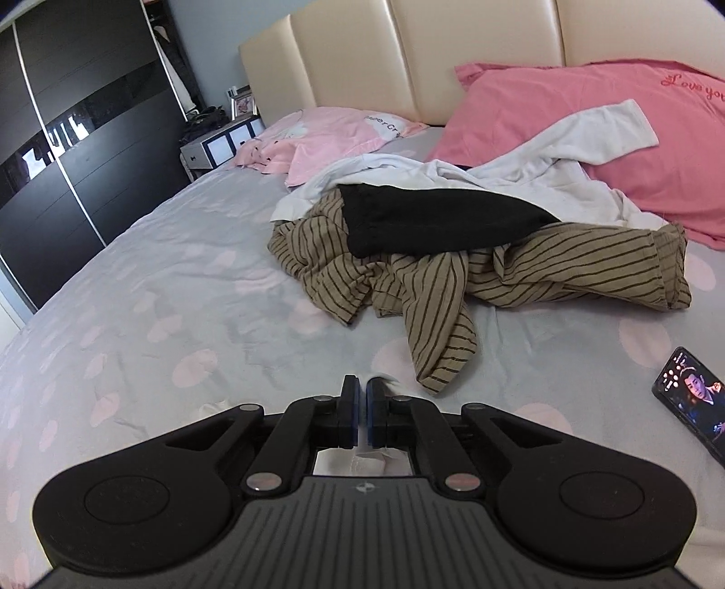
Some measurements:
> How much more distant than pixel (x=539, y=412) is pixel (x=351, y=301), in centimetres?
roughly 14.2 centimeters
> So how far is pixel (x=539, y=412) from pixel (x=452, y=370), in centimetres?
roughly 9.0 centimeters
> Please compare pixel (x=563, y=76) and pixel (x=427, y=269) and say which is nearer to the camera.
pixel (x=427, y=269)
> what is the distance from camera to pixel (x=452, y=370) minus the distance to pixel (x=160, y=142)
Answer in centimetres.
roughly -151.9 centimeters
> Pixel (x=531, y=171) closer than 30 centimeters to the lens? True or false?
false
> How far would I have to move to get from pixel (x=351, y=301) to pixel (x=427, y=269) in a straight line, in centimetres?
roughly 10.5 centimeters
